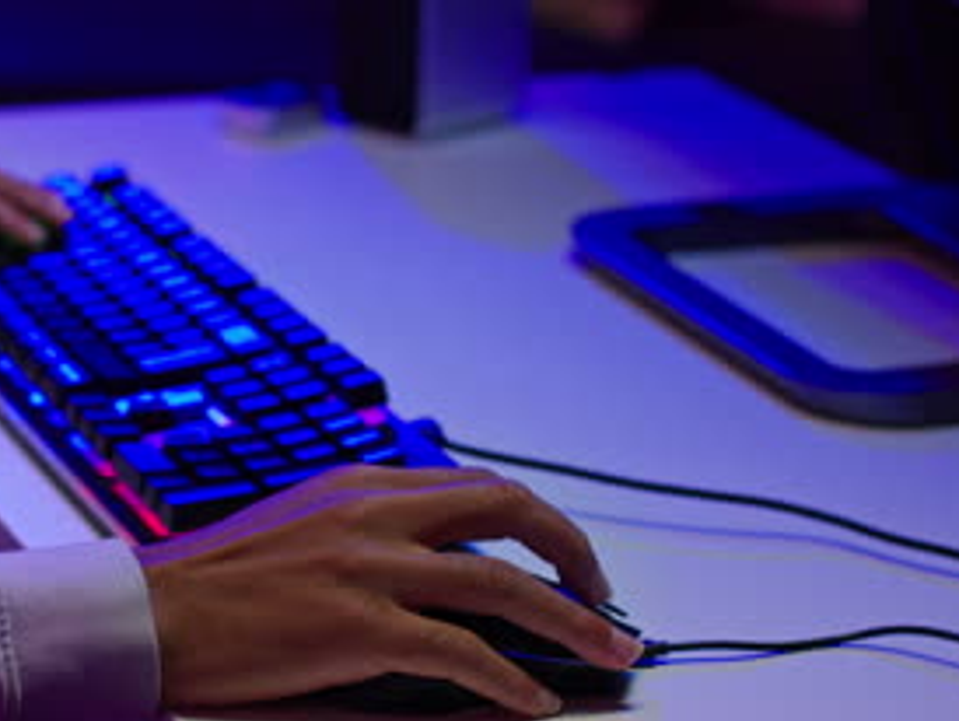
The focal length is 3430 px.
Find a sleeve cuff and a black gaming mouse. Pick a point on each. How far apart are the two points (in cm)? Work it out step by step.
Sleeve cuff: at (78, 638), depth: about 129.5 cm
Black gaming mouse: at (512, 649), depth: about 129.1 cm
Gap in the image plane: about 16.4 cm
Depth gap = 129.5 - 129.1 = 0.4 cm
Distance = sqrt(gap in the image plane^2 + depth gap^2) = sqrt(16.4^2 + 0.4^2) = 16.4 cm
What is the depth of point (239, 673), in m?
1.28
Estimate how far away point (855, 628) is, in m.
1.34
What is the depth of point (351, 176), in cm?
181.3
